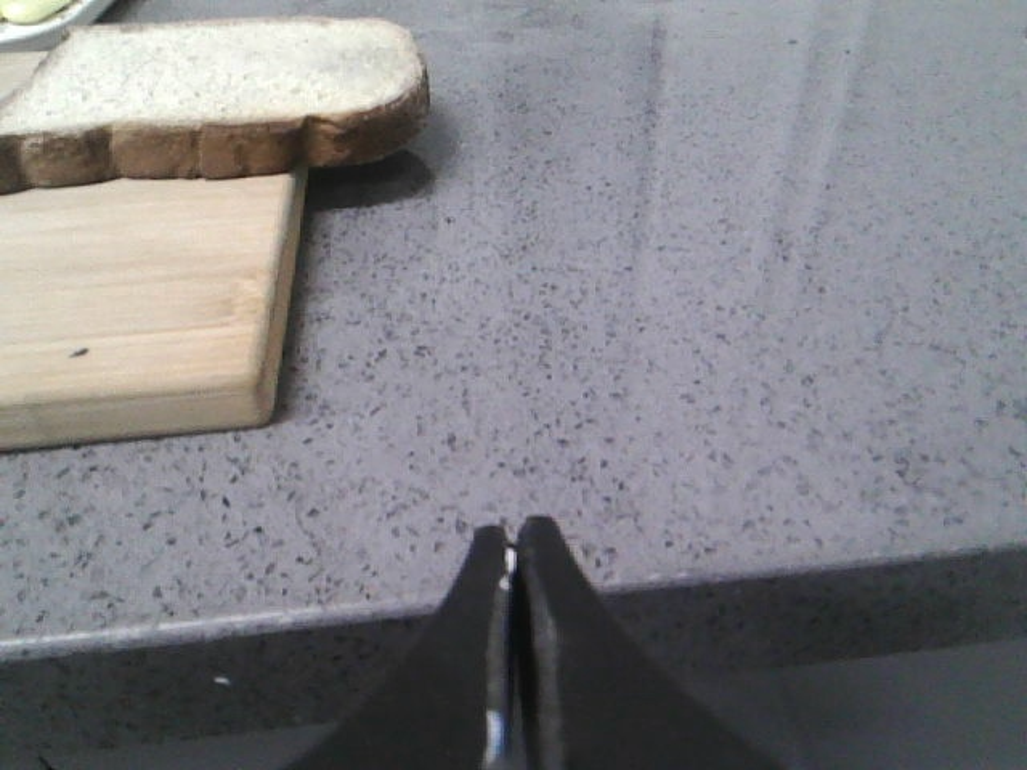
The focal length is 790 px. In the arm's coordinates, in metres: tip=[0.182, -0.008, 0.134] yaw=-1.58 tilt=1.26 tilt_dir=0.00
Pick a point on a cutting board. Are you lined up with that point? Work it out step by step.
Cutting board: pixel (145, 289)
Spot straight below the gripper: (536, 694)
Gap right in the picture ≈ -0.096 m
Gap up in the picture ≈ 0.101 m
Picture right, in the arm's axes = (cos(yaw), sin(yaw)) = (cos(-1.58), sin(-1.58)) = (-0.009, -1.000)
Picture up, in the arm's axes = (-sin(yaw), cos(yaw)) = (1.000, -0.009)
Move = gap right × picture right + gap up × picture up = -0.096 × (-0.009, -1.000) + 0.101 × (1.000, -0.009) = (0.102, 0.095) m
Goal = tip + move = (0.182, -0.008) + (0.102, 0.095) = (0.284, 0.087) m
Length of the move = √(0.102² + 0.095²) = 0.139 m
Lined up (within 0.02 m)? 0.139 ≥ 0.02, so no
